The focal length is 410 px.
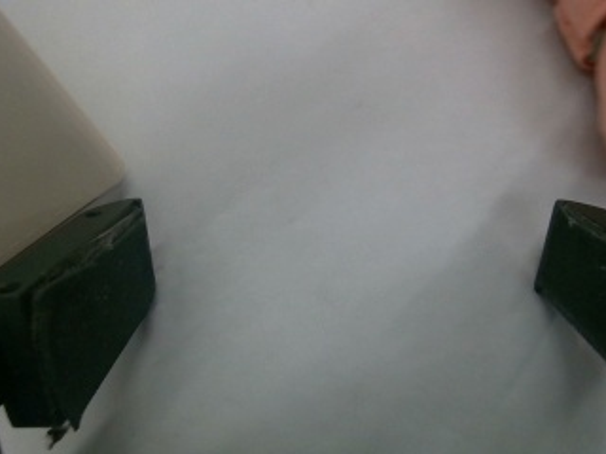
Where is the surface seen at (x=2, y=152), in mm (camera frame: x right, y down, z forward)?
(-57, -14, 80)

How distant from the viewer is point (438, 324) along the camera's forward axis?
93 millimetres

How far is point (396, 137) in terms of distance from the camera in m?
0.105

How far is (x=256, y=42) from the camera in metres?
0.127

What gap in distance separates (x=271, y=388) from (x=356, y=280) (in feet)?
0.094

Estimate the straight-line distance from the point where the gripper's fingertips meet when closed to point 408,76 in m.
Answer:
0.052

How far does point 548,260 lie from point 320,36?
92mm

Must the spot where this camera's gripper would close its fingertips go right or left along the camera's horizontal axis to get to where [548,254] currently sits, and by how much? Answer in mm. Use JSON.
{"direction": "right", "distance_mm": 37}

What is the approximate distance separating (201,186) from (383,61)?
0.221ft

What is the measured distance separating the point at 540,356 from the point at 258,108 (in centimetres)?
8.8

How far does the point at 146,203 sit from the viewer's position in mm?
99

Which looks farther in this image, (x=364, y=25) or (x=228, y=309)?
(x=364, y=25)

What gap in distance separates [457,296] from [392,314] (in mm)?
20

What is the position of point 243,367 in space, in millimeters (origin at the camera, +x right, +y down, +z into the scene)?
(-12, 29, 84)

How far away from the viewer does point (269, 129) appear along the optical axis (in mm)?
105

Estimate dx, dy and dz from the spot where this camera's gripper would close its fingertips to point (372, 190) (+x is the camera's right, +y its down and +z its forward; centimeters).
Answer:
(0.3, -1.1, -1.2)

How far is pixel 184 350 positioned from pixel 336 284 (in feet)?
0.113

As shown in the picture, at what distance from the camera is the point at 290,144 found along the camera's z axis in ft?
0.339

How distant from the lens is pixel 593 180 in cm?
10.7

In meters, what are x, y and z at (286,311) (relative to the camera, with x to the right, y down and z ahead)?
(-0.003, 0.018, 0.089)

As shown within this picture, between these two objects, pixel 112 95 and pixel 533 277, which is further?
pixel 112 95

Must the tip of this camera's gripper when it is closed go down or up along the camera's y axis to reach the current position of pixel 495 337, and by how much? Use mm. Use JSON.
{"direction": "down", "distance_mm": 21}

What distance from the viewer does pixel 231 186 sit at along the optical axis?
101 millimetres

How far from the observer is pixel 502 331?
8.4 centimetres

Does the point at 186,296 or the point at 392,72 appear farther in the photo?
the point at 392,72
